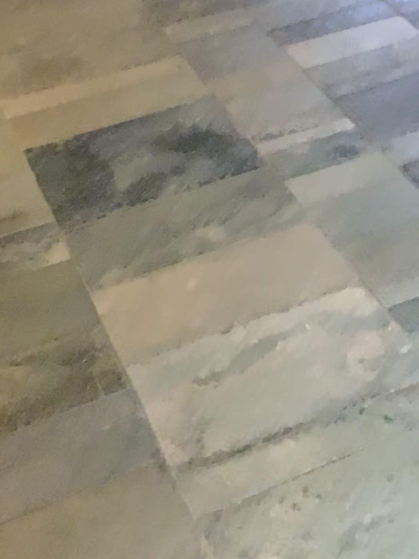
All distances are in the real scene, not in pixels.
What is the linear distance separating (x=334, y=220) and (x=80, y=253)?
64cm

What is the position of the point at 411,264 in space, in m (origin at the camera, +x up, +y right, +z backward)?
(0.04, 0.48, -1.87)

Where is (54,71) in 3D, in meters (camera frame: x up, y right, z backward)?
(0.65, -0.49, -2.37)

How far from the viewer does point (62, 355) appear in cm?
168

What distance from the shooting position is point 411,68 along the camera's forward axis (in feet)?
7.90

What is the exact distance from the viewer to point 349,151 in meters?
2.15

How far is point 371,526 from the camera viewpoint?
1.45 meters

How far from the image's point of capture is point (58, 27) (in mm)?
2534

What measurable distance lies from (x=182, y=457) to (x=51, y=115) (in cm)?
117

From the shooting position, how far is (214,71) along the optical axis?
238 cm

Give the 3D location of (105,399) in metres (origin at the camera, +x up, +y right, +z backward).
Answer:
(-0.25, -0.22, -1.61)

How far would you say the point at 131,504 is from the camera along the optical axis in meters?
1.46

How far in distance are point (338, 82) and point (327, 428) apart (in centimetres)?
120

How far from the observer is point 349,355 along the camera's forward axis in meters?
1.70

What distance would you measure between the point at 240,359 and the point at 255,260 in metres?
0.28

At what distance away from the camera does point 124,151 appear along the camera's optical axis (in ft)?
6.97
